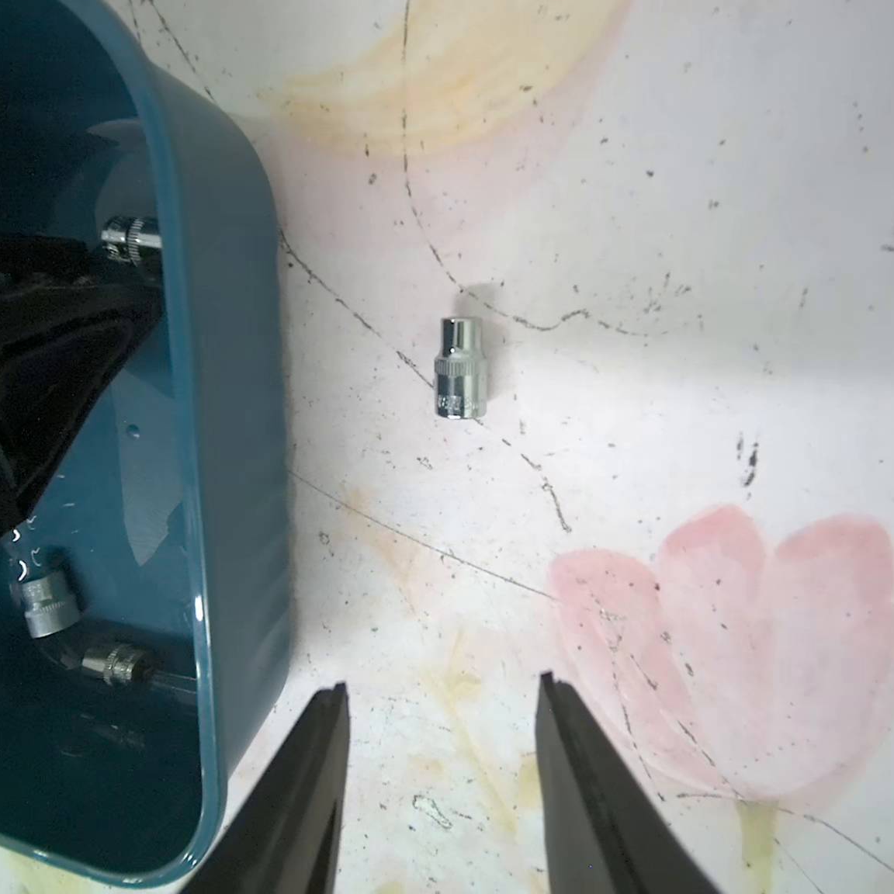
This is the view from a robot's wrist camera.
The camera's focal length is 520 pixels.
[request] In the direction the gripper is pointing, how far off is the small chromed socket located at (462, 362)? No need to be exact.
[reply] approximately 3 inches
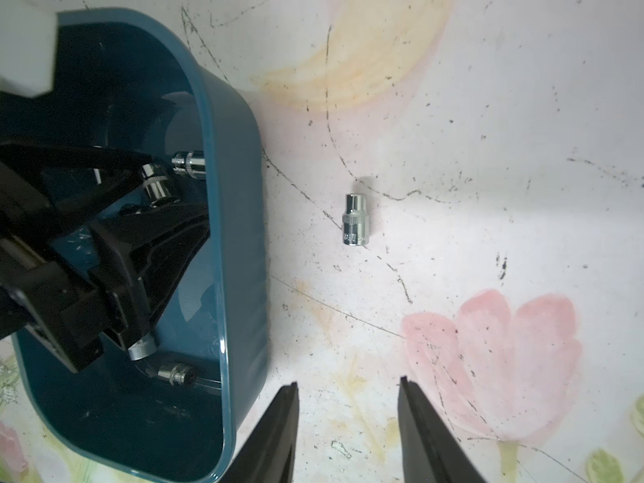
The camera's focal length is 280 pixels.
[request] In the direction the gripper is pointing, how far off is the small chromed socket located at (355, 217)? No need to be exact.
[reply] approximately 4 inches
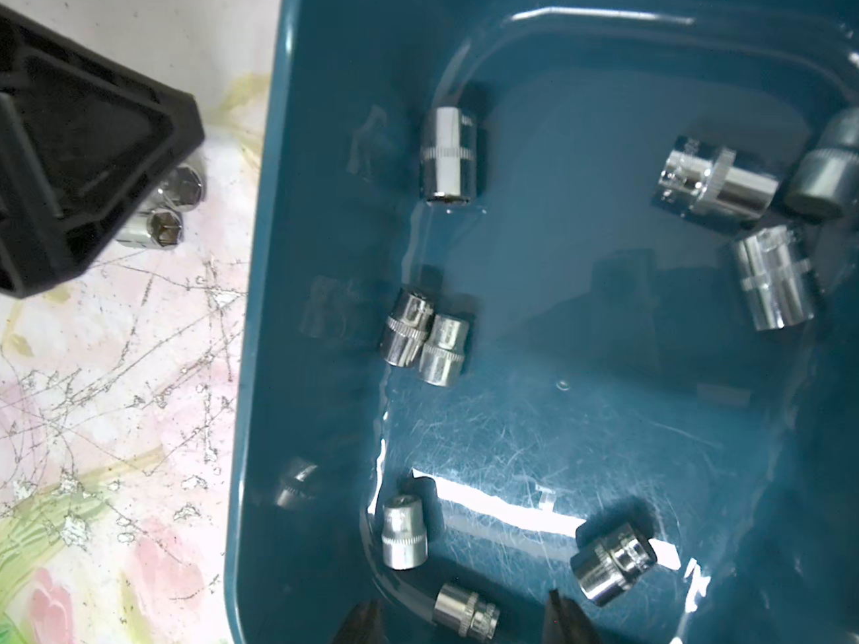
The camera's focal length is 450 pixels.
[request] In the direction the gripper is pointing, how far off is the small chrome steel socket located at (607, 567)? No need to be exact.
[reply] approximately 2 inches
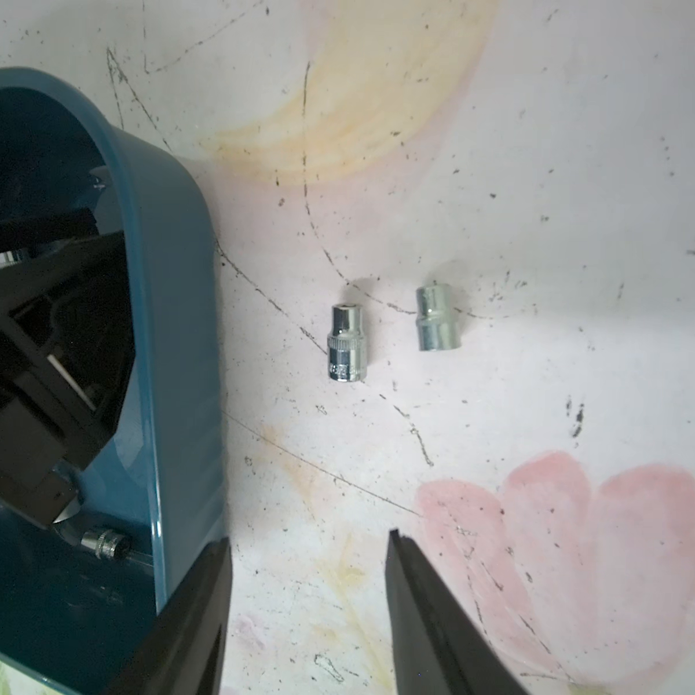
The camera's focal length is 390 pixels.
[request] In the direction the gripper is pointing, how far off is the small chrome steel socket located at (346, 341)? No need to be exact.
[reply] approximately 3 inches
